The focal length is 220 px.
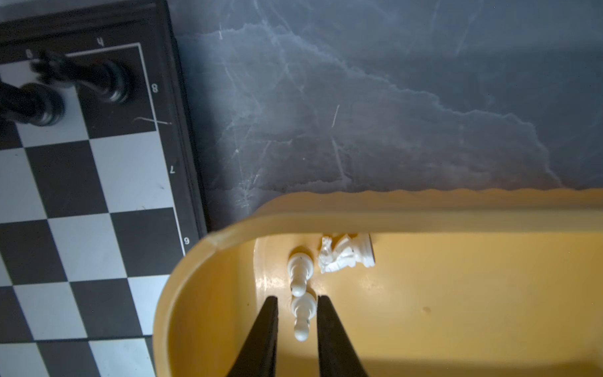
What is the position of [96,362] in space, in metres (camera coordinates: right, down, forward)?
(-0.127, 0.100, 0.138)

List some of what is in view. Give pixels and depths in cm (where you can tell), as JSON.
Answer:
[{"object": "yellow tray", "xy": [434, 208]}, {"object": "glossy white pawn", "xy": [301, 314], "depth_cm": 12.8}, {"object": "board", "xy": [72, 193], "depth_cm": 11.3}]

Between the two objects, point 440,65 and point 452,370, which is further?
point 452,370

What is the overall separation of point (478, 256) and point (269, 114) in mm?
138

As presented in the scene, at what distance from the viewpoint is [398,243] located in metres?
0.129

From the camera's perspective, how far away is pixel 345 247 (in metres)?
0.121

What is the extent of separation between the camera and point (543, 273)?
5.15 inches

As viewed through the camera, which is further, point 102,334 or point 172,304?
point 102,334

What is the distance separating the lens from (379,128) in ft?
0.390

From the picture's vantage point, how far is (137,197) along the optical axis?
11.2 centimetres

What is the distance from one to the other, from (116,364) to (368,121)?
0.202m

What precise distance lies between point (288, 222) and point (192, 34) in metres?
0.109

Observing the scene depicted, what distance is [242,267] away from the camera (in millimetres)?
131

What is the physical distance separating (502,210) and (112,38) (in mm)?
156

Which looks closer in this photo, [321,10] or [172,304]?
[172,304]

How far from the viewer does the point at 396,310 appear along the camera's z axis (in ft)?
0.459

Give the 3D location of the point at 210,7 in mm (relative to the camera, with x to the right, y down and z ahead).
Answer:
(-46, -85, 108)

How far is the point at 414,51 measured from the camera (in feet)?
0.360
